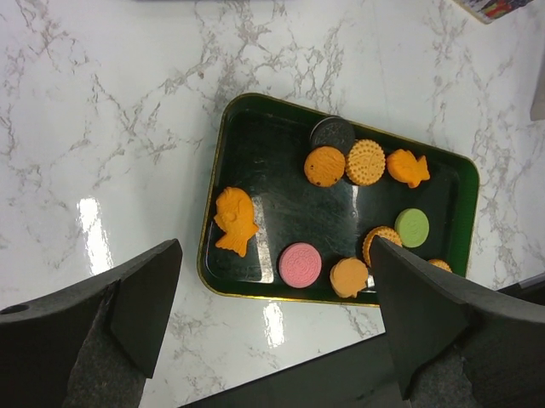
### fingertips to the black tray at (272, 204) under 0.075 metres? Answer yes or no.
No.

